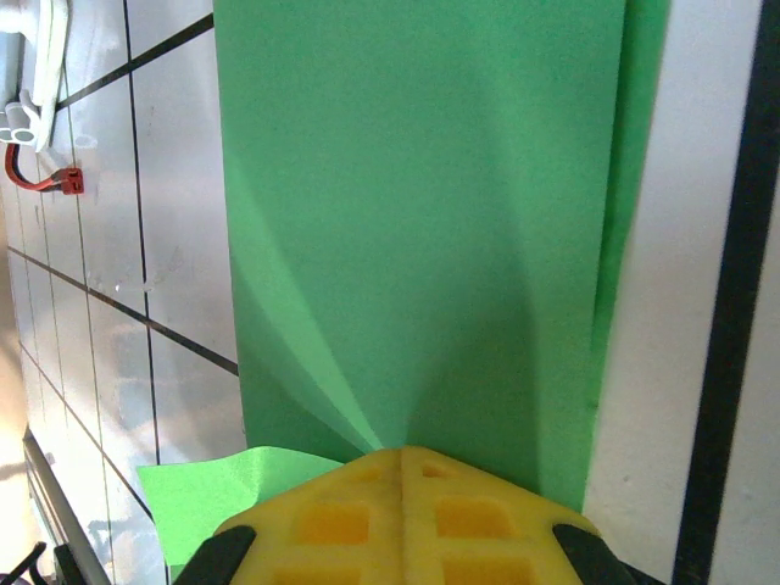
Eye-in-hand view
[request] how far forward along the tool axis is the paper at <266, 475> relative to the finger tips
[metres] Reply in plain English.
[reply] The along-axis distance from the fingertips to the paper at <266, 475> works out to 0.021 metres.
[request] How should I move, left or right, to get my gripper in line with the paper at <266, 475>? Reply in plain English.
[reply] To bring the tool in line with the paper at <266, 475>, nudge it left.
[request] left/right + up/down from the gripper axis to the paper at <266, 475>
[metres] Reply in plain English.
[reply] Aligning the claw with the paper at <266, 475> in the gripper frame takes 0.033 metres left and 0.022 metres down.
